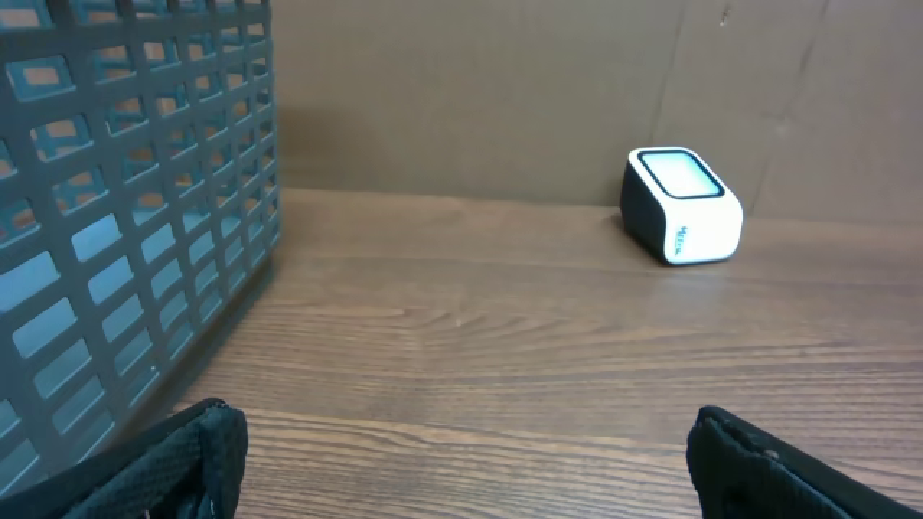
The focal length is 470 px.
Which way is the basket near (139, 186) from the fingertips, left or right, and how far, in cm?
Seen from the wrist camera, the basket near (139, 186) is offset from the fingertips by 16.1 cm to the left.
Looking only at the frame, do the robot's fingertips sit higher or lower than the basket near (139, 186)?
In the frame, the robot's fingertips appear lower than the basket near (139, 186).
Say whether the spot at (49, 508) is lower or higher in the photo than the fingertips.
In the photo, the spot at (49, 508) appears lower than the fingertips.
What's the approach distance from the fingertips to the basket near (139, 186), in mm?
The basket near (139, 186) lies ahead of the gripper tips, along the gripper axis, by 153 mm.
